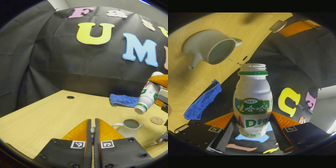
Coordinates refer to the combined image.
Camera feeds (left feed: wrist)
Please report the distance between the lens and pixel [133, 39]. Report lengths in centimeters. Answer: Maybe 50.2 cm.
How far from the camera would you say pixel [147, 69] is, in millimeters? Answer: Looks like 514 mm.
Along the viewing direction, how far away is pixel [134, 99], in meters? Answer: Roughly 0.529 m.
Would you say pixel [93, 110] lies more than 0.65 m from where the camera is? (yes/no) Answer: No
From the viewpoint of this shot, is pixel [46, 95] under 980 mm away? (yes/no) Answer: Yes
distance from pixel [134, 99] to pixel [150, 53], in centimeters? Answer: Somewhere around 53.0 cm.
